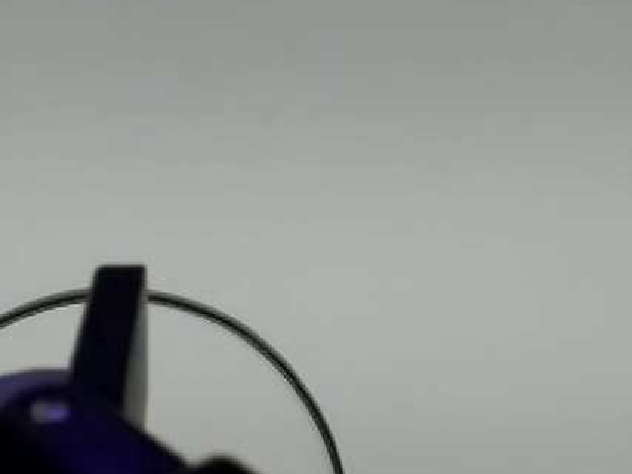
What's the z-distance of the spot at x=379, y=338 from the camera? About 50.3 cm
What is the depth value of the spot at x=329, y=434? About 51.0 cm
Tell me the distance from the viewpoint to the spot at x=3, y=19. About 44.6 cm
